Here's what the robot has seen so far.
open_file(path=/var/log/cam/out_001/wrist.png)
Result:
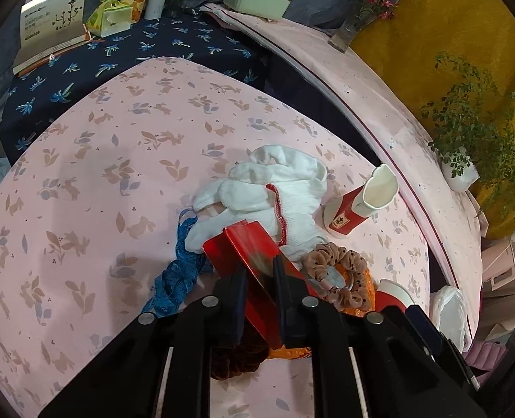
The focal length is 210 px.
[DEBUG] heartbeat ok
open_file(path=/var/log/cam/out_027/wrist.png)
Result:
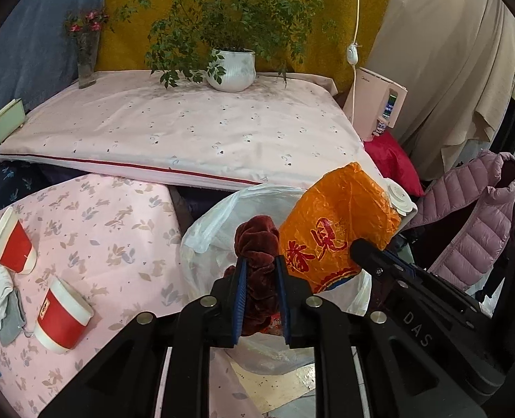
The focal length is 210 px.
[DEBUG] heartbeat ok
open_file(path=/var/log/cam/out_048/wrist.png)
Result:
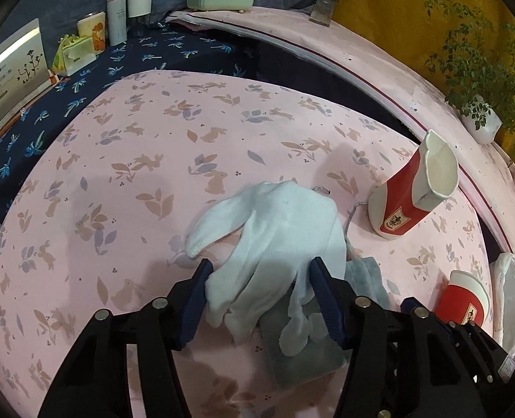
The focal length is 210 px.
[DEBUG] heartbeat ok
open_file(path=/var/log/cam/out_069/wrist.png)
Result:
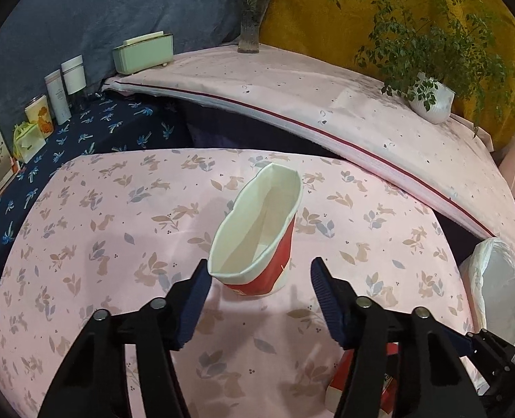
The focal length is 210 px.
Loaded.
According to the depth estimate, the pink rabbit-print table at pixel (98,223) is 200 mm from the camera.
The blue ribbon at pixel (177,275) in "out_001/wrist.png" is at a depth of 146 mm.
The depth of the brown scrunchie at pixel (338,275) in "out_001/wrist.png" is 181 mm.
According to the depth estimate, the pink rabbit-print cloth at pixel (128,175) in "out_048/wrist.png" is 158 mm from the camera.
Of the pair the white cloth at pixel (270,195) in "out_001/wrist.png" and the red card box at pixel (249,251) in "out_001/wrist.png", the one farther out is the white cloth.
